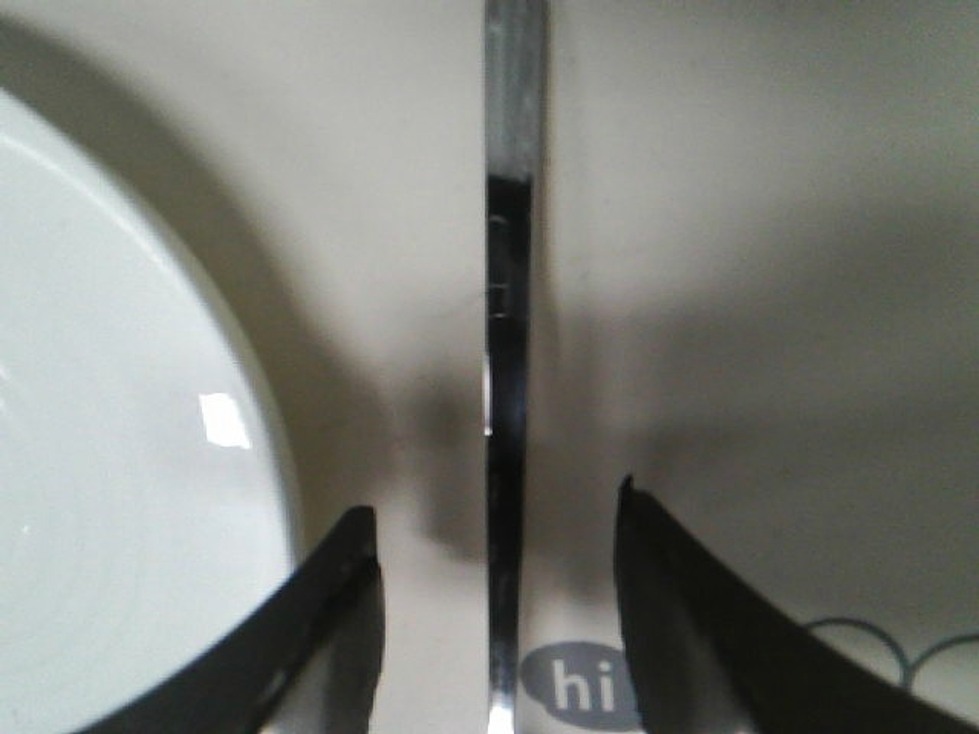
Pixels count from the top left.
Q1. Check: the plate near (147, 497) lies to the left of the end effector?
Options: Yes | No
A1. Yes

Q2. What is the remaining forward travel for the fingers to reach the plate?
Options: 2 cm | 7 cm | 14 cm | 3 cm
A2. 3 cm

